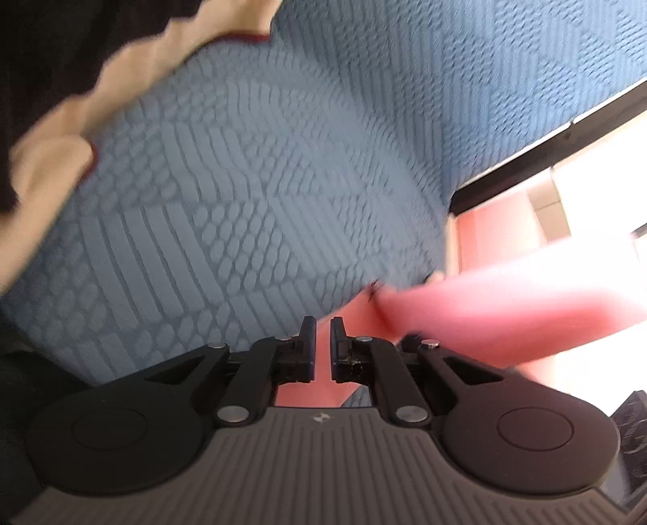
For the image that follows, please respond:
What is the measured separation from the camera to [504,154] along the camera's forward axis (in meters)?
0.378

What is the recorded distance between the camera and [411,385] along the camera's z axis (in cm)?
7.1

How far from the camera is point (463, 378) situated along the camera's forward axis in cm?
7.8

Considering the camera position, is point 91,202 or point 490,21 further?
point 490,21

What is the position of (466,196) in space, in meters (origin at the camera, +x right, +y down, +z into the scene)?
(0.225, -0.089, 0.463)

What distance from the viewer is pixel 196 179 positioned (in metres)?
0.175

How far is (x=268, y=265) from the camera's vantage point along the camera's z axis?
0.195m

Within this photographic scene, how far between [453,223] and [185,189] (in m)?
0.411

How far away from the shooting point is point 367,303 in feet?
0.784

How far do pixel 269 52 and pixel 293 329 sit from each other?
0.263 metres

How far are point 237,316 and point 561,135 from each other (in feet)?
1.623

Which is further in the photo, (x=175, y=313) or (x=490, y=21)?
(x=490, y=21)

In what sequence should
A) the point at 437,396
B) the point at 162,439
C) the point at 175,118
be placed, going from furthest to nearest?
1. the point at 175,118
2. the point at 437,396
3. the point at 162,439

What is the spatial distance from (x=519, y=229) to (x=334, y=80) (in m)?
0.323

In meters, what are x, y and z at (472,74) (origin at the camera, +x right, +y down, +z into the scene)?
(0.174, -0.213, 0.299)

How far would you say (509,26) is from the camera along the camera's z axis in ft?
0.812

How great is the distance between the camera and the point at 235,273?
0.579ft

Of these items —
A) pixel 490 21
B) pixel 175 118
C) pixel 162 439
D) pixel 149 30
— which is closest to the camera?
pixel 162 439

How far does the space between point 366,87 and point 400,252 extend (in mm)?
202

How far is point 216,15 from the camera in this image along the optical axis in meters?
0.192

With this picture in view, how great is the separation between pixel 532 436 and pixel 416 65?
365 millimetres

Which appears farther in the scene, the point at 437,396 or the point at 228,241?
the point at 228,241

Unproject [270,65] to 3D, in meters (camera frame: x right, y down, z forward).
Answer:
(-0.055, -0.181, 0.260)
